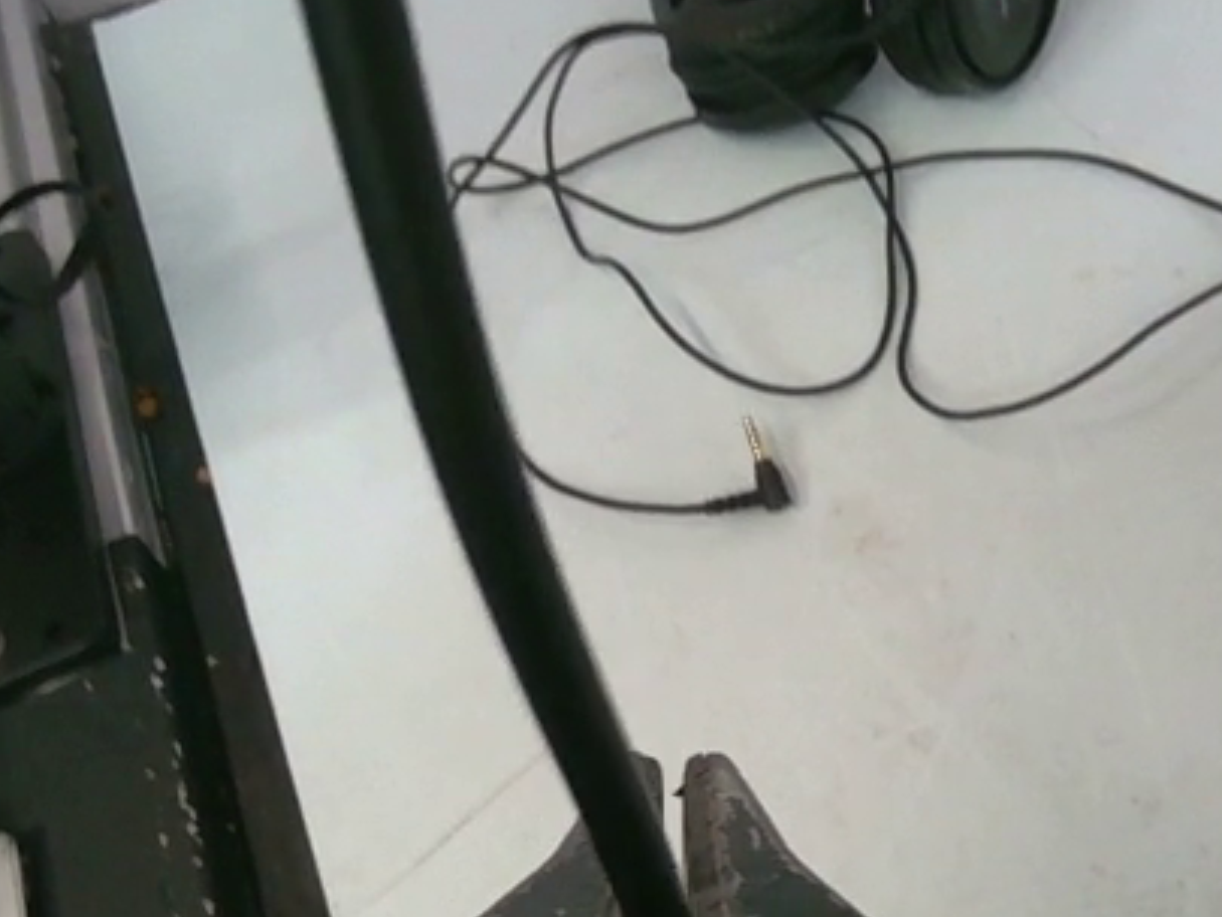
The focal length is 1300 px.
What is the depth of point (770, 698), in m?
0.334
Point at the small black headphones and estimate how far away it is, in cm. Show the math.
Position in the image: (773, 37)
Edges: (656, 16), (1051, 16)
Size in the image = 1051 − 656 = 395 px
True size ≈ 13.1 cm
Depth = focal length × true size ÷ size in the image = 1300 × 13.1 ÷ 395 = 43.1 cm
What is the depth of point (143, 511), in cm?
40.5
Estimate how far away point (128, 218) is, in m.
0.483
